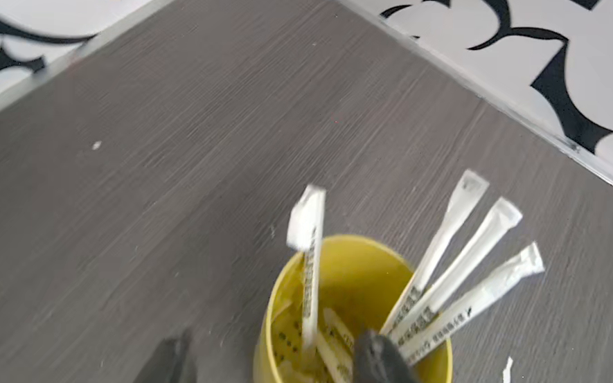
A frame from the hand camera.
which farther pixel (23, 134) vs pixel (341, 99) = pixel (341, 99)
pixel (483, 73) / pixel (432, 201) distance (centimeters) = 25.2
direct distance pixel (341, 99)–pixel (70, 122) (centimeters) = 32.9
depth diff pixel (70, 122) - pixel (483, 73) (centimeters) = -18.7
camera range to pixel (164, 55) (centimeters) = 57.3
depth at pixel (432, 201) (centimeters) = 55.0
